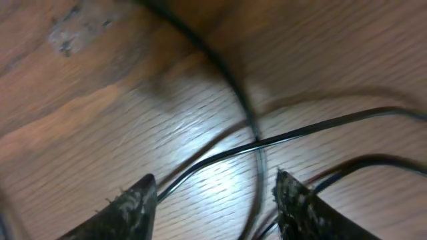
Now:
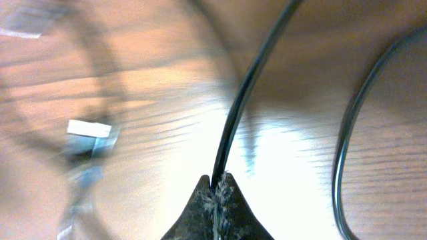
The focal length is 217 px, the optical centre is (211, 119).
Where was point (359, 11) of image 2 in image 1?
[116, 53]
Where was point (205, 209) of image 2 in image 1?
on the gripper
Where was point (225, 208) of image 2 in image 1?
on the gripper
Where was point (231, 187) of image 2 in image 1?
on the gripper
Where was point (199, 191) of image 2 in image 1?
on the gripper
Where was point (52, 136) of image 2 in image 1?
out of view
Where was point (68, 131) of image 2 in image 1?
out of view
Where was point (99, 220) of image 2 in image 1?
out of view
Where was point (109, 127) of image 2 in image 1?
out of view
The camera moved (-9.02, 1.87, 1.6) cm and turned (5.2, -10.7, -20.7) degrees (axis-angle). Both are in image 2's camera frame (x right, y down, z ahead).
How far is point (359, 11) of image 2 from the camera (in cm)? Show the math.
In image 1: (116, 53)
Lens distortion: small
Without the rotation = (116, 53) rotated by (-5.2, 10.7, 20.7) degrees = (185, 56)
Parallax in x = 185 - 359 = -174 px
Pixels from centre = 185 - 211 = -26 px
Depth = (focal length * move right - pixels from centre * move ahead) / parallax = (217 * (-9.02) - (-26) * 1.6) / (-174) = (-1957.34 - (-41.6)) / (-174) = -1915.74 / (-174) = 11.0 cm
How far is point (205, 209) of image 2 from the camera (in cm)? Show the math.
In image 1: it moves with the camera, so can't triangulate
Estimated depth: about 7.5 cm
